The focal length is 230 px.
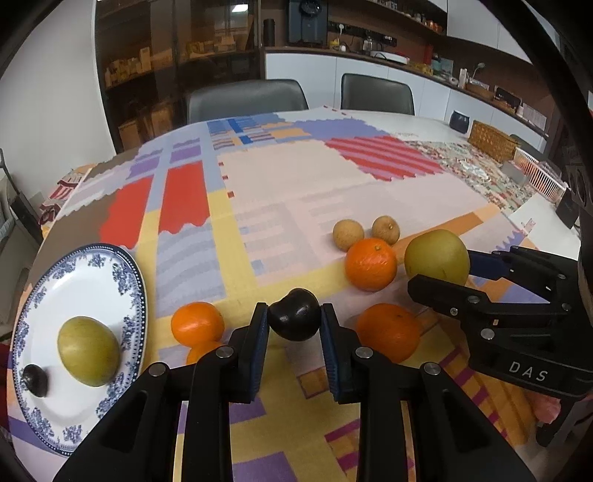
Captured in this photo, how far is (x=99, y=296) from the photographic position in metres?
0.15

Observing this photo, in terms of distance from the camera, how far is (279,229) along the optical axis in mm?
214

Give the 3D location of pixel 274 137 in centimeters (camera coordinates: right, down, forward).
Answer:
(-3.8, -22.3, 40.2)

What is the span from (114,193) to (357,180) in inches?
14.98

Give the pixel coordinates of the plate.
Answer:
(93, 267)

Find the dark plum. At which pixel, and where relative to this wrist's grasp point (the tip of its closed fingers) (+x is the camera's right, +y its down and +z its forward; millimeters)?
[295,320], offset (1, -1, -22)

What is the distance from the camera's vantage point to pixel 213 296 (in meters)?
0.16

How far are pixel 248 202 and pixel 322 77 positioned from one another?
44.06 inches

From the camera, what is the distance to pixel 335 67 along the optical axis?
902 millimetres

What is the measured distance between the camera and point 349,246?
0.18m

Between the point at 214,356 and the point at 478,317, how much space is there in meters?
0.12

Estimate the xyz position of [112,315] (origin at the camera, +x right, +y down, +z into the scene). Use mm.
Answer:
(-148, 51, 137)

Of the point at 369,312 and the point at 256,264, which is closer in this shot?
the point at 369,312

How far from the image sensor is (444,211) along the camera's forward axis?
247mm

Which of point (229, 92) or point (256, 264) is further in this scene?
point (229, 92)

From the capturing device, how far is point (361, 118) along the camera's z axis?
538 millimetres

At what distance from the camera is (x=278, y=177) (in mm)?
285

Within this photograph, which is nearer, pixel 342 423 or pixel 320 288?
pixel 342 423

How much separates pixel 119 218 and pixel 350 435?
334mm
